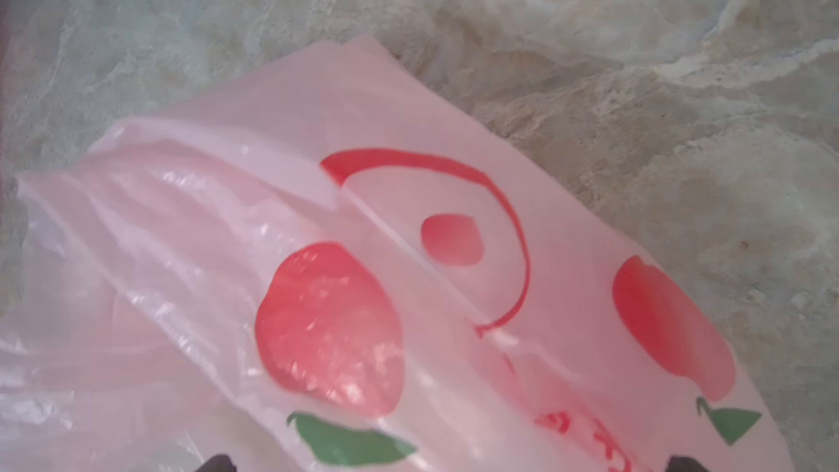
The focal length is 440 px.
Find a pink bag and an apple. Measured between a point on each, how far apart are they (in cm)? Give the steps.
Pink bag: at (312, 271), depth: about 13.3 cm
Apple: at (325, 325), depth: about 13.1 cm
Offset across the image: about 1.6 cm
Depth offset = 13.3 - 13.1 = 0.2 cm
Total distance = sqrt(offset across the image^2 + depth offset^2) = sqrt(1.6^2 + 0.2^2) = 1.6 cm
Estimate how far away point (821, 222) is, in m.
0.187
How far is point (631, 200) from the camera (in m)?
0.208
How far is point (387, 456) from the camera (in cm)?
12.2
